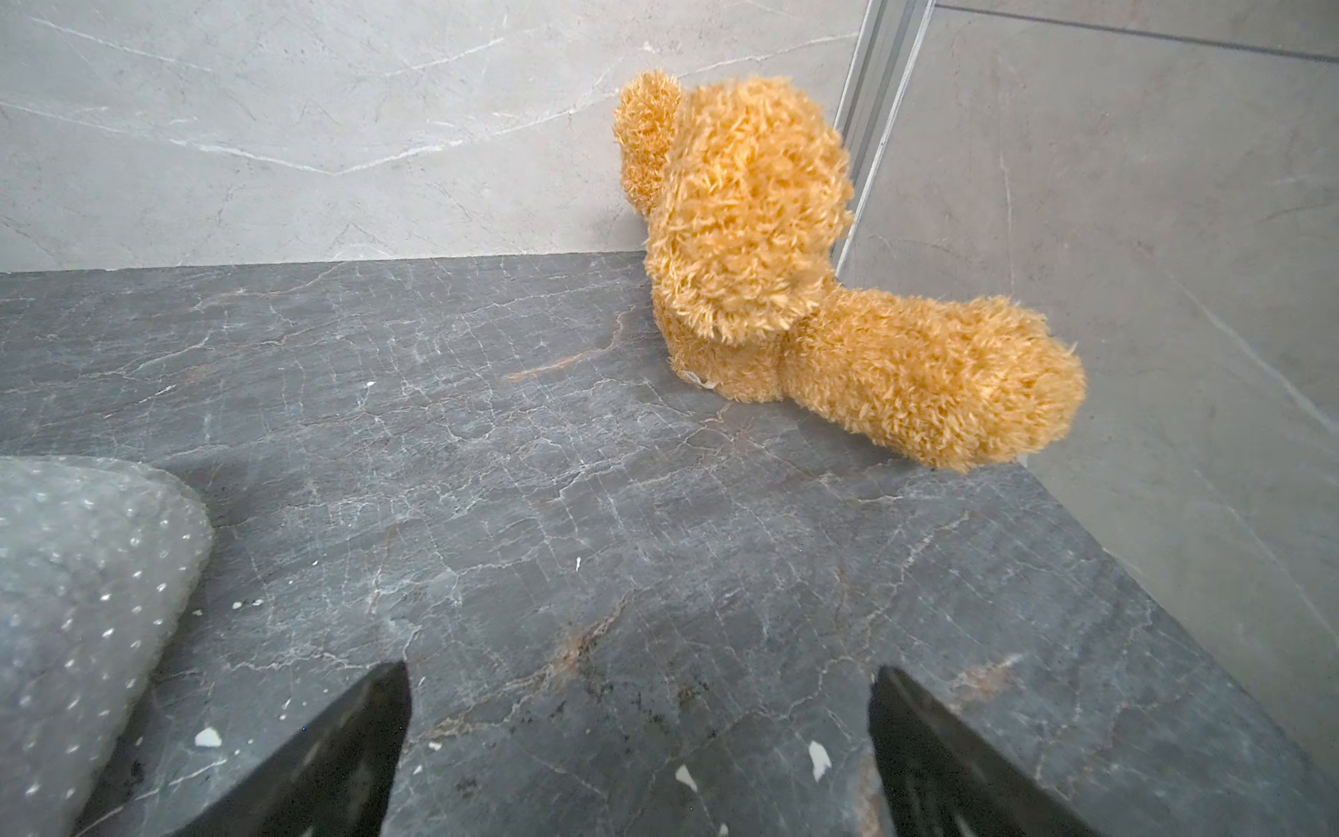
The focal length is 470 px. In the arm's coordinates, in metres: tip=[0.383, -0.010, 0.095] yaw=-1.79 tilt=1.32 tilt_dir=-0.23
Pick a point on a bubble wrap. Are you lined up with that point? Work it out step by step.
Bubble wrap: at (104, 527)
Spot straight below the gripper: (633, 804)
Gap right in the image ≈ -0.176 m
Gap up in the image ≈ 0.053 m
Image right, in the arm's axes = (cos(yaw), sin(yaw)) = (cos(-1.79), sin(-1.79)) = (-0.217, -0.976)
Image up, in the arm's axes = (-sin(yaw), cos(yaw)) = (0.976, -0.217)
Move = gap right × image right + gap up × image up = -0.176 × (-0.217, -0.976) + 0.053 × (0.976, -0.217) = (0.090, 0.160) m
Goal = tip + move = (0.383, -0.010) + (0.090, 0.160) = (0.473, 0.150) m
Length of the move = √(0.090² + 0.160²) = 0.184 m
Lined up (within 0.02 m)? 0.184 ≥ 0.02, so no
